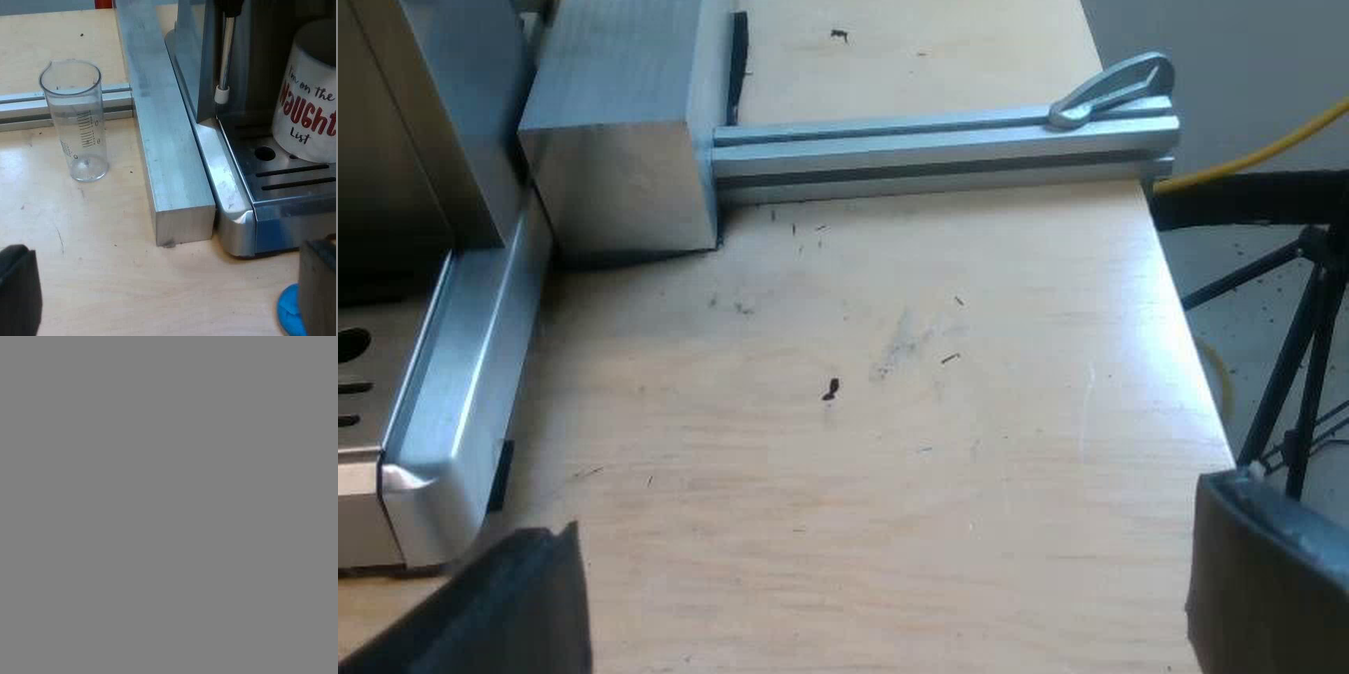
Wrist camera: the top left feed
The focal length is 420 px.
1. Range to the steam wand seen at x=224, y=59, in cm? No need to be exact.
37 cm
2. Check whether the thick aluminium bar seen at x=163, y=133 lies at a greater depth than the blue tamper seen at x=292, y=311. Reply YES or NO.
YES
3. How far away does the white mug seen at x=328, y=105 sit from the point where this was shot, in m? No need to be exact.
0.33 m
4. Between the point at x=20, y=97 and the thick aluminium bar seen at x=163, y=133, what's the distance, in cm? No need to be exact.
19 cm
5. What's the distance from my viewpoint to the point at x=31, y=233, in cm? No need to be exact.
39 cm
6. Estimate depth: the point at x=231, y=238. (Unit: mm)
354 mm
